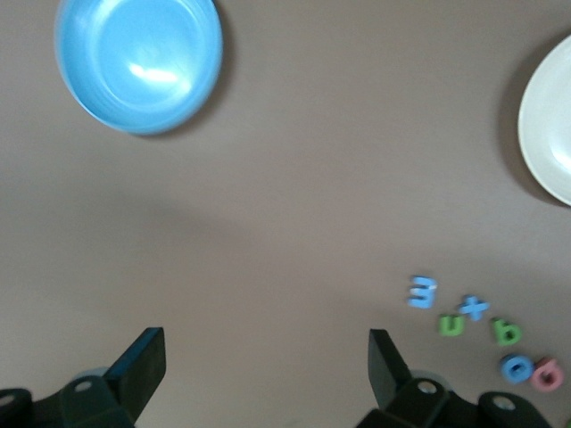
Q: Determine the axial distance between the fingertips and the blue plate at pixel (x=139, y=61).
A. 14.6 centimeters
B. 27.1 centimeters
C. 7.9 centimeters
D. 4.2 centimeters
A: B
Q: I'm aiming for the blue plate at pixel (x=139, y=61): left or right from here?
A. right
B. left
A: B
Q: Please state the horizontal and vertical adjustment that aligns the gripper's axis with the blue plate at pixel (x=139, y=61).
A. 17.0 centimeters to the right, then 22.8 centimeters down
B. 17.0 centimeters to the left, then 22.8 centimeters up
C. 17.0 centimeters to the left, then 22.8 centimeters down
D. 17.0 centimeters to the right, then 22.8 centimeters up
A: B
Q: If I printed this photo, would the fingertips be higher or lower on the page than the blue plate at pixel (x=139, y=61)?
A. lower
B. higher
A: A
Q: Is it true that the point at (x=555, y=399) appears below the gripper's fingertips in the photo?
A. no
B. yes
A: B
